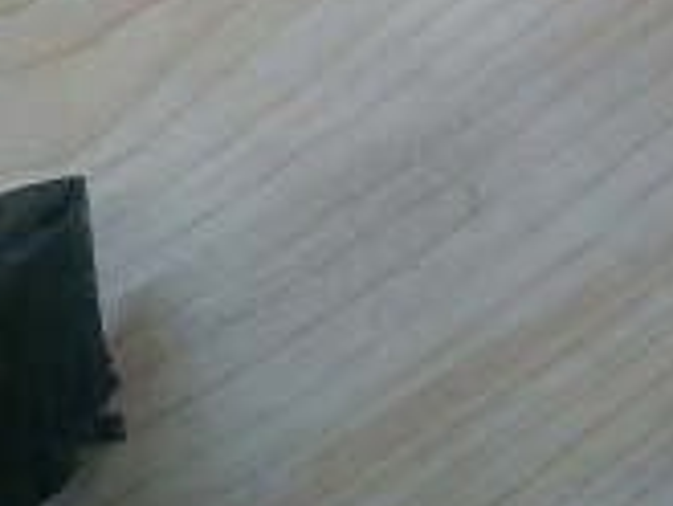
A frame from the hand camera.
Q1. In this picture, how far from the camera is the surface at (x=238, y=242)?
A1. About 13.4 centimetres.

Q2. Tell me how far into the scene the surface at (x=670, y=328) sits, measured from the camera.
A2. It's about 12.7 centimetres away.

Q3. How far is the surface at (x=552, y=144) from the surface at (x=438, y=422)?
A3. ~4.6 centimetres

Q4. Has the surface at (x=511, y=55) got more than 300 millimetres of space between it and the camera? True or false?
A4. false

